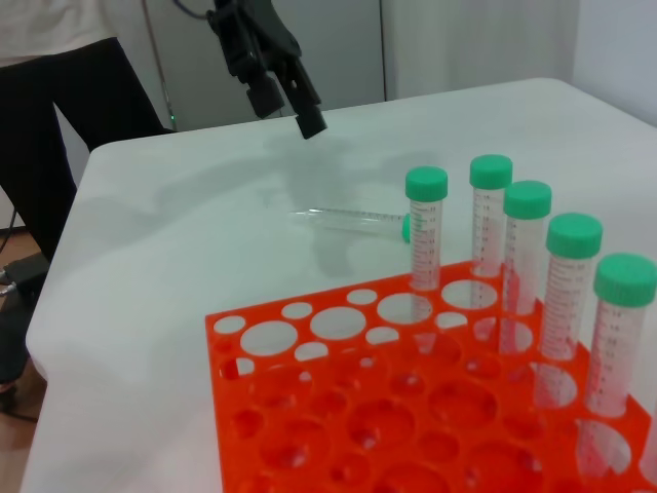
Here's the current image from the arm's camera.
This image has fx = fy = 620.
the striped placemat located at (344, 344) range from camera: not found
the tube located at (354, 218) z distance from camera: 561 millimeters
